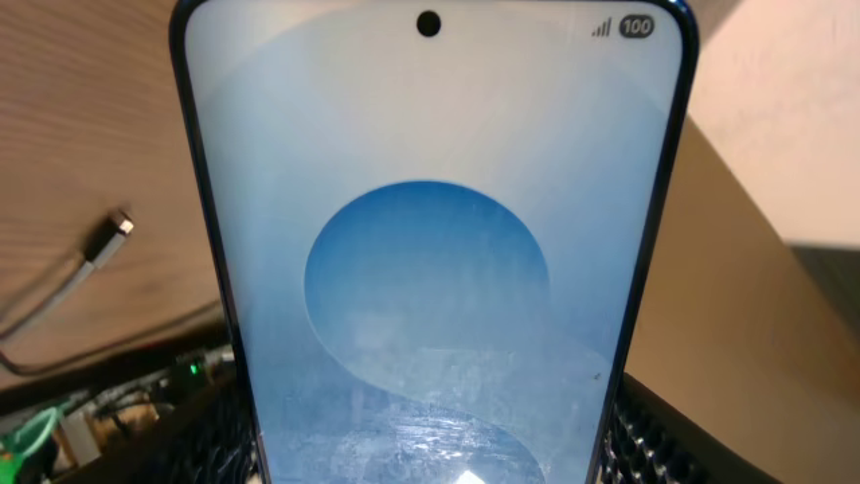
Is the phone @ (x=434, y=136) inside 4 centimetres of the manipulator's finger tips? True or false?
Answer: false
